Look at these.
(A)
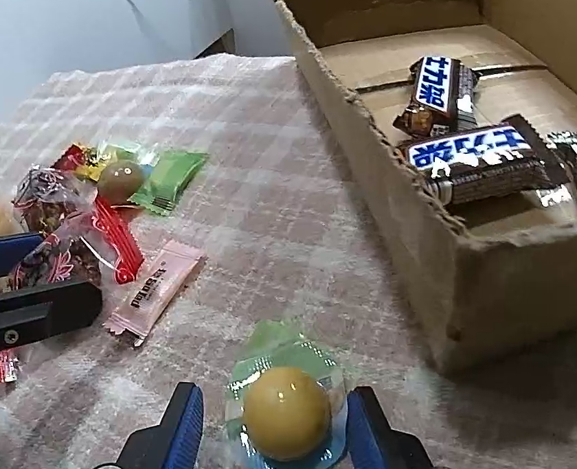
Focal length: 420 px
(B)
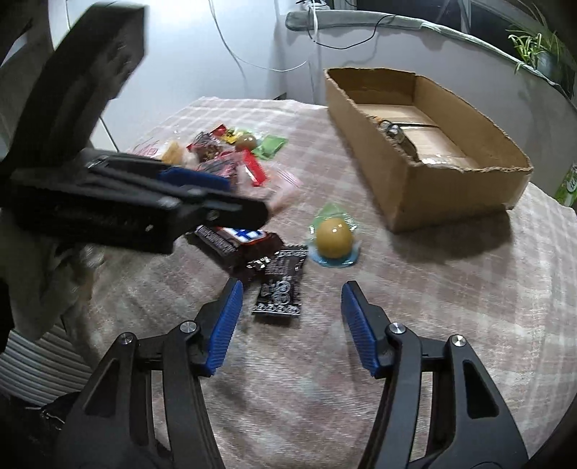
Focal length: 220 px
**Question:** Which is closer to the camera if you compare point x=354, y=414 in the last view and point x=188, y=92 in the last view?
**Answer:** point x=354, y=414 in the last view

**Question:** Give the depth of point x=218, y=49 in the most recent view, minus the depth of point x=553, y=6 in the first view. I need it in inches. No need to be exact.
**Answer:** 8 inches

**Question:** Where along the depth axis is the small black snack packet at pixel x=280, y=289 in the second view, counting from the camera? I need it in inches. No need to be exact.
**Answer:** ~5 inches

